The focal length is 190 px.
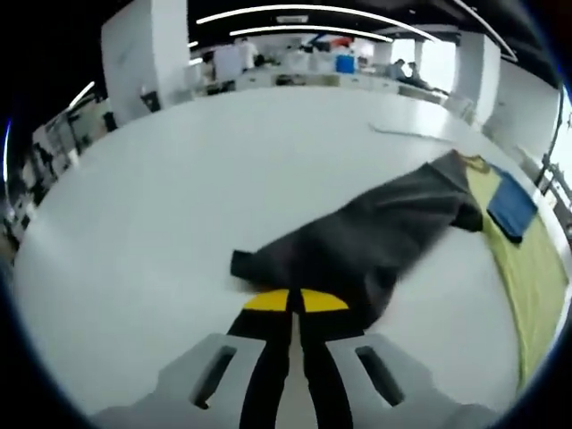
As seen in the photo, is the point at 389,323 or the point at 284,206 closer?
the point at 389,323

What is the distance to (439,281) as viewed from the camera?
117 millimetres

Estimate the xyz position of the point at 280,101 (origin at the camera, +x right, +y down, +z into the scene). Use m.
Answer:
(-0.040, -0.333, 0.517)

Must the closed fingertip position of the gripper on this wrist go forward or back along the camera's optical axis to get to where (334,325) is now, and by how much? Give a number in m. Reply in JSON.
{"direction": "back", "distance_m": 0.056}

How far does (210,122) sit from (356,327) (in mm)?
498

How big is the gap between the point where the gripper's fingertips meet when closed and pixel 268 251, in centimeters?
2.7

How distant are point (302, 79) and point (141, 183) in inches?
175.92

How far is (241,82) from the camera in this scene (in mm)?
1691

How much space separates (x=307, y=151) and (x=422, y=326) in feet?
0.830

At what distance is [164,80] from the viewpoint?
149.5cm

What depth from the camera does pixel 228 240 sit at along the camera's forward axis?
0.523 ft

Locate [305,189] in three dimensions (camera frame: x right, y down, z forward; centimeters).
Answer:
(1.3, -2.3, 20.6)

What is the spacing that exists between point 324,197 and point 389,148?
0.584 feet

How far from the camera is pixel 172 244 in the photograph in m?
0.156

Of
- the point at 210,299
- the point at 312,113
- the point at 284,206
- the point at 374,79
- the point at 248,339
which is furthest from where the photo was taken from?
the point at 374,79

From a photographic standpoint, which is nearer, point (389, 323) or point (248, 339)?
point (248, 339)

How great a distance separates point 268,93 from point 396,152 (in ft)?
1.899

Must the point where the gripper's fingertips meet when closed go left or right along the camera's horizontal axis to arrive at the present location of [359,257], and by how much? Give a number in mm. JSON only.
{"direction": "right", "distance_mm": 50}

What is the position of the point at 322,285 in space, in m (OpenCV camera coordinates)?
(0.019, 0.050, 0.119)

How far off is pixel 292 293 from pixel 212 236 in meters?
0.095

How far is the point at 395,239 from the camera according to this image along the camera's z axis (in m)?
0.143

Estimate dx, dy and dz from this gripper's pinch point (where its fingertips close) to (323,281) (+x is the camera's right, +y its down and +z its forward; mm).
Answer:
(23, -2, -4)

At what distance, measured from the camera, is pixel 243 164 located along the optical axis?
0.250 m

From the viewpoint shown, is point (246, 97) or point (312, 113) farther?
point (246, 97)

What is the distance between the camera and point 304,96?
1.882 ft

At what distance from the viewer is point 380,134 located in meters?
0.324

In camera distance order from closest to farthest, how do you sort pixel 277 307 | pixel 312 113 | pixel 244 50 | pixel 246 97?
pixel 277 307 < pixel 312 113 < pixel 246 97 < pixel 244 50
